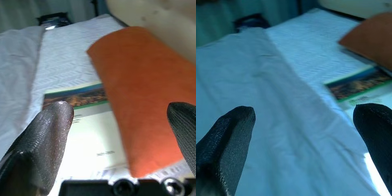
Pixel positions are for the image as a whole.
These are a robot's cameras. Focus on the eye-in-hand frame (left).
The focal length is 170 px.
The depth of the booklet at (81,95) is 0.509 meters.
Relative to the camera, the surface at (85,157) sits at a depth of 0.359 meters.
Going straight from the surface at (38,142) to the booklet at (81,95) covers 0.445 meters.
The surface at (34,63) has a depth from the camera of 0.713 meters.
